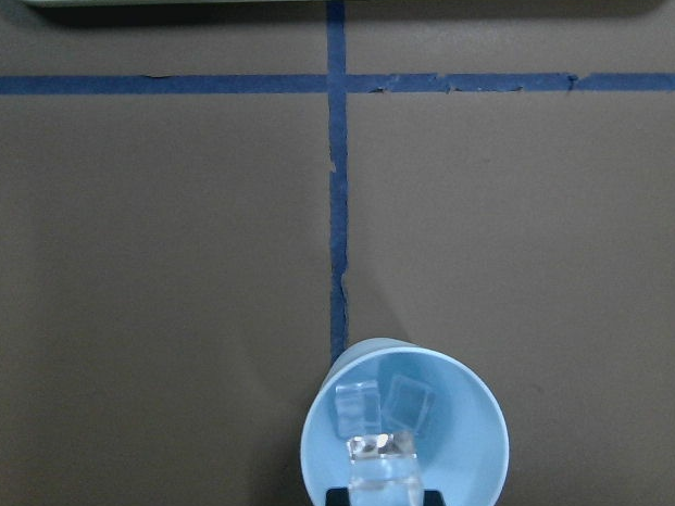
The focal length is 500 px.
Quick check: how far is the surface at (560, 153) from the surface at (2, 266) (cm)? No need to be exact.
That's roughly 30 centimeters.
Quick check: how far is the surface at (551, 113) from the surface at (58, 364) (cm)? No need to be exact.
That's roughly 29 centimeters.
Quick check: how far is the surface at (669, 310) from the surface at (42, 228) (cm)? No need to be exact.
That's roughly 34 centimeters.
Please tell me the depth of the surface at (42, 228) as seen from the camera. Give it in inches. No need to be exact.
The depth is 10 inches.
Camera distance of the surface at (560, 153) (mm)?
268 millimeters, roughly.
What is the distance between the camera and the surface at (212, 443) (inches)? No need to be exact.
About 10 inches from the camera.
